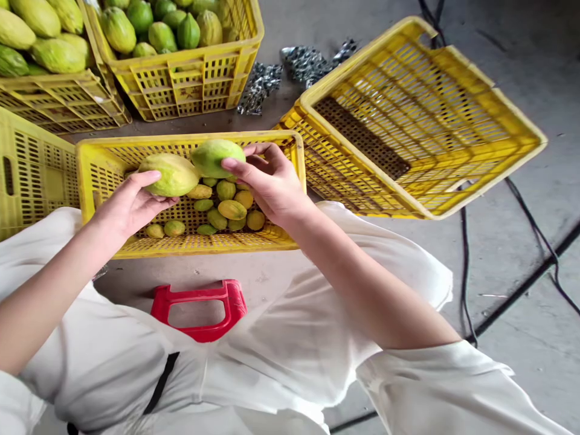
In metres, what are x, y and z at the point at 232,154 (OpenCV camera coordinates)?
(-0.053, -0.084, 0.185)

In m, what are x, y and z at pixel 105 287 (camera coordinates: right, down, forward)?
(-0.637, 0.355, 0.488)

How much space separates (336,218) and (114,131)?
755 mm

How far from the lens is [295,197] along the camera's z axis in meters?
0.211

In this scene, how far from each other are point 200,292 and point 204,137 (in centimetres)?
58.6

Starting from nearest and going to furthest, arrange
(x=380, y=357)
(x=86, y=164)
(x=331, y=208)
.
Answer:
(x=380, y=357), (x=86, y=164), (x=331, y=208)

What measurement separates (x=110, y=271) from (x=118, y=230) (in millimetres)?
598

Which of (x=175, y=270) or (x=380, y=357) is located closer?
(x=380, y=357)

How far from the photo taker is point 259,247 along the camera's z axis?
0.431 meters

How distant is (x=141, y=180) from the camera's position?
0.485 feet

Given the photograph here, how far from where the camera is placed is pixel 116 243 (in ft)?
0.524

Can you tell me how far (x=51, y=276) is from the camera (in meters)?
0.114

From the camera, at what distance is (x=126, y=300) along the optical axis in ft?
1.731

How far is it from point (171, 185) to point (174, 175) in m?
0.015

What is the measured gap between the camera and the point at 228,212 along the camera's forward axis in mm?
536

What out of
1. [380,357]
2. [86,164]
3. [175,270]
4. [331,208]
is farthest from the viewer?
[175,270]

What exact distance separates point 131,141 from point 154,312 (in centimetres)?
60.6

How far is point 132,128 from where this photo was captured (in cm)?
49.0

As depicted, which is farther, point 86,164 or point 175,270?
point 175,270

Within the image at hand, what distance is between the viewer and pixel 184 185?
0.190 metres

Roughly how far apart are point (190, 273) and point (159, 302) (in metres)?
0.159

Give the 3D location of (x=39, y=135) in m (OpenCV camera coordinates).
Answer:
(-0.593, -0.284, 0.263)
